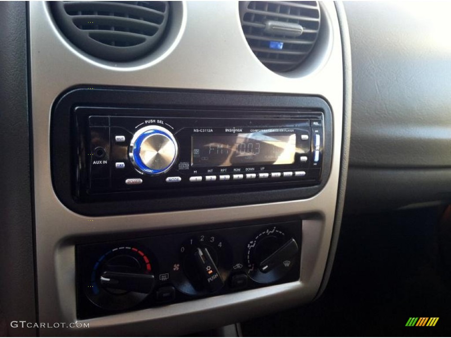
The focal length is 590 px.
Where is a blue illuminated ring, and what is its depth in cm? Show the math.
Location: (137, 148)
Endpoints: (142, 173), (157, 126)
Apparent size = √((157 − 142)² + (173 − 126)²) = 49 px
True size ≈ 3.5 cm
Distance = focal length × true size ÷ apparent size = 590 × 3.5 ÷ 49 = 42.1 cm
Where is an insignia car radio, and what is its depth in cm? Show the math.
Location: (197, 148)
Endpoints: (78, 152), (323, 147)
Apparent size = √((323 − 78)² + (152 − 147)²) = 245 px
True size ≈ 18.1 cm
Distance = focal length × true size ÷ apparent size = 590 × 18.1 ÷ 245 = 43.6 cm
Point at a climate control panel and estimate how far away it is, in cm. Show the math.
Location: (185, 266)
Endpoints: (78, 284), (298, 247)
Apparent size = √((298 − 78)² + (284 − 247)²) = 223 px
True size ≈ 17.8 cm
Distance = focal length × true size ÷ apparent size = 590 × 17.8 ÷ 223 = 47.1 cm
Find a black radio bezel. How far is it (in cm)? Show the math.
Location: (172, 101)
Endpoints: (53, 153), (330, 142)
Apparent size = √((330 − 53)² + (153 − 142)²) = 277 px
True size ≈ 20.1 cm
Distance = focal length × true size ÷ apparent size = 590 × 20.1 ÷ 277 = 42.8 cm
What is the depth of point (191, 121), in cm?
43.0
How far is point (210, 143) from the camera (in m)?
0.437
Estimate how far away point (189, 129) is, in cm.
43.0
